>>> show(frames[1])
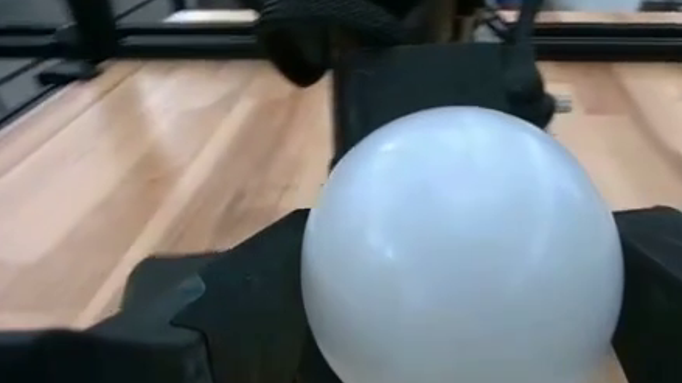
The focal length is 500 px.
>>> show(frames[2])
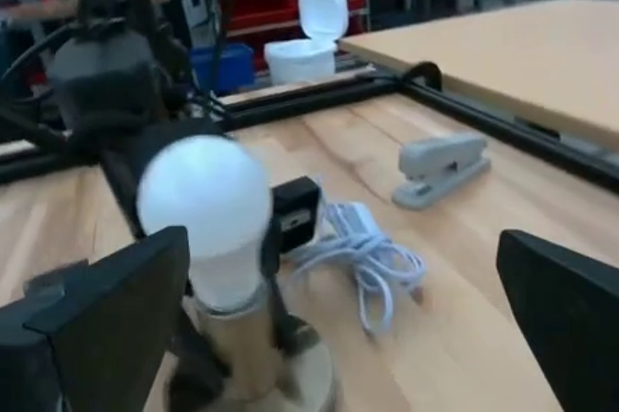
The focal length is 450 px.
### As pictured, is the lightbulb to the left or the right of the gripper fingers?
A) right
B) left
B)

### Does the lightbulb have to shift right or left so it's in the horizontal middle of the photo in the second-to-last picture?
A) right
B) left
B)

